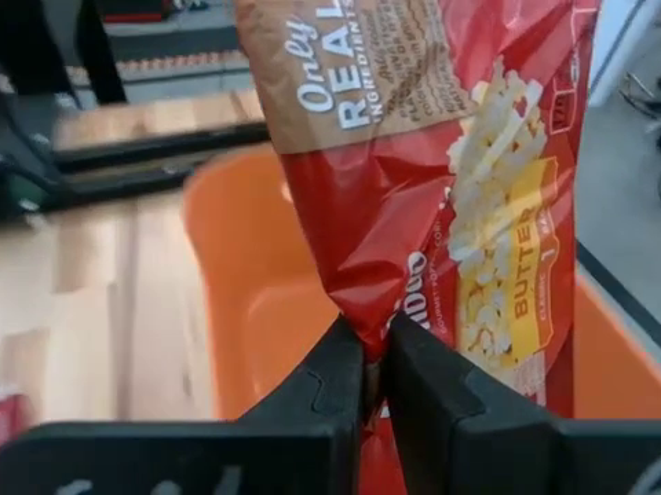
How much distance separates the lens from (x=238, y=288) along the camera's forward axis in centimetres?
33.4

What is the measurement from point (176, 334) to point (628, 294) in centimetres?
161.7

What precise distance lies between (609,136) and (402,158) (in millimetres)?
2565

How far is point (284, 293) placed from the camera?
0.350 meters

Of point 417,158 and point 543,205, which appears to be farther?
point 543,205

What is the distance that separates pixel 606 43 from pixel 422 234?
8.934 ft

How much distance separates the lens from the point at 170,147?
471 millimetres

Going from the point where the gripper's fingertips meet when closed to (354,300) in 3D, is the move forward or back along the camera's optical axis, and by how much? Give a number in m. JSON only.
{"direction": "back", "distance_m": 0.021}

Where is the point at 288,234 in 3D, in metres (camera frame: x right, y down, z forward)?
(-0.031, -0.010, 0.332)

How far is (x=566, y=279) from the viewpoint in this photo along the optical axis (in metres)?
0.131

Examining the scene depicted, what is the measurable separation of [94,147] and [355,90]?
459mm

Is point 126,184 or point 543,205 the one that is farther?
point 126,184

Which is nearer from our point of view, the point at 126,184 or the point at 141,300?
the point at 141,300

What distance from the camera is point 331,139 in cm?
8.3

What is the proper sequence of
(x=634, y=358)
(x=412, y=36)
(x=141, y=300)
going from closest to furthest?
(x=412, y=36)
(x=634, y=358)
(x=141, y=300)

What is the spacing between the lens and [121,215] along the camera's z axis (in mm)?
415

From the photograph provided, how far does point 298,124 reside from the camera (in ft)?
0.267

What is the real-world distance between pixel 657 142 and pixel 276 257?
236.5 cm

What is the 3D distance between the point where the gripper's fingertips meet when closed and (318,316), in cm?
23.5

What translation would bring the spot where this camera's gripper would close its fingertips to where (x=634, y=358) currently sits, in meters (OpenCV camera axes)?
(0.116, 0.027, 0.075)

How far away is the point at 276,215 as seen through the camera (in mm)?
319

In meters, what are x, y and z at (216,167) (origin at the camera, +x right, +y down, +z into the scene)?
(-0.071, -0.050, 0.281)

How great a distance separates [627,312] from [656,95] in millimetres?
1672

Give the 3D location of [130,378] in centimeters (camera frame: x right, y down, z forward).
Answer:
(-13.7, 9.0, 30.4)

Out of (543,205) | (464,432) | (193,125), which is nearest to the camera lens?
(464,432)

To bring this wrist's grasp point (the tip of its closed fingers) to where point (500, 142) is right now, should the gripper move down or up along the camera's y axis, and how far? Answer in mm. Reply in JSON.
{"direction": "up", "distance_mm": 44}

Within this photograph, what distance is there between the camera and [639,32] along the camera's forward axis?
212.0 cm
